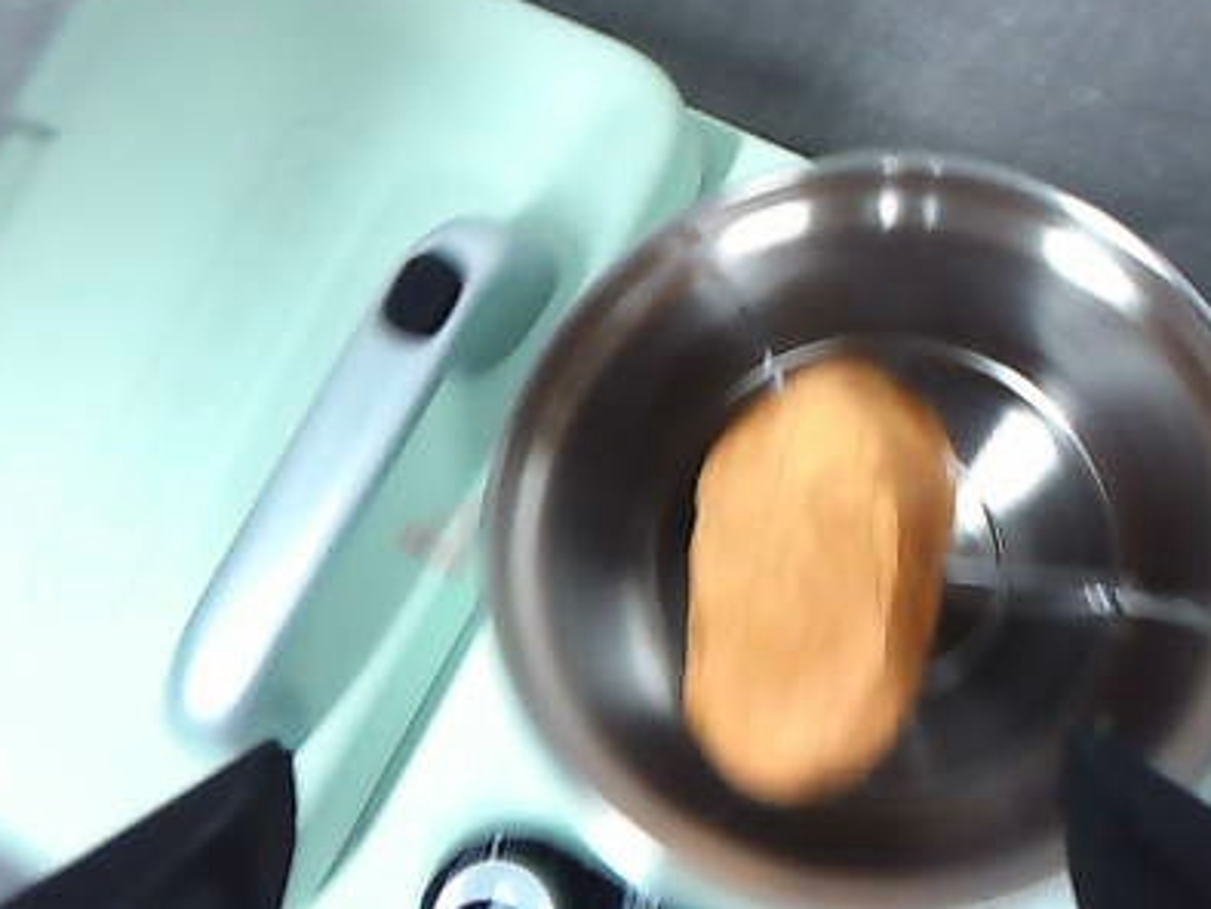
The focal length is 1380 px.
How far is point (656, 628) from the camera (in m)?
0.290
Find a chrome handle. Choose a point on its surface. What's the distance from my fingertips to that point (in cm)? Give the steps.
Where the fingertips would meet: pixel (687, 782), depth ≈ 12.3 cm
Chrome handle: pixel (471, 287), depth ≈ 30.6 cm
Forward = object depth − fingertip depth = 30.6 − 12.3 = 18.3 cm
Right of the fingertips ≈ -4.6 cm
Down from the fingertips ≈ -6.6 cm
Total distance = √(forward² + right² + down²) = √(18.3² + (-4.6)² + (-6.6)²) = 20.0 cm
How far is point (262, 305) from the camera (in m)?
0.355
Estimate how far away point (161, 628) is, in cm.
34.4
